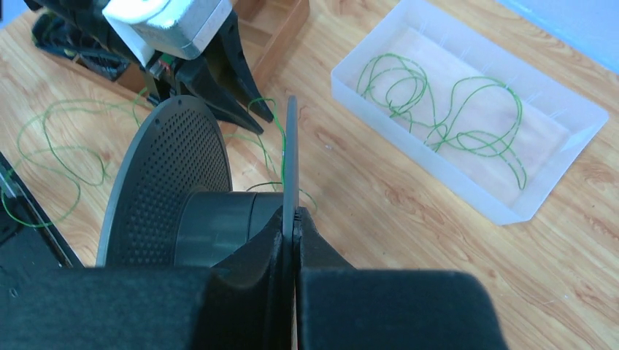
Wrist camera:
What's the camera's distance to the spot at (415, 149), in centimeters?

~39.4 cm

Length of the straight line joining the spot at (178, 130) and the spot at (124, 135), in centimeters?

~38.1 cm

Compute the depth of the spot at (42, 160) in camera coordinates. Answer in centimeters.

~47.6 cm

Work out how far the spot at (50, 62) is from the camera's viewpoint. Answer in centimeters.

~52.5 cm

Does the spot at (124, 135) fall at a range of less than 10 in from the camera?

nope

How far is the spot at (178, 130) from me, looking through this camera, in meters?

~0.160 m

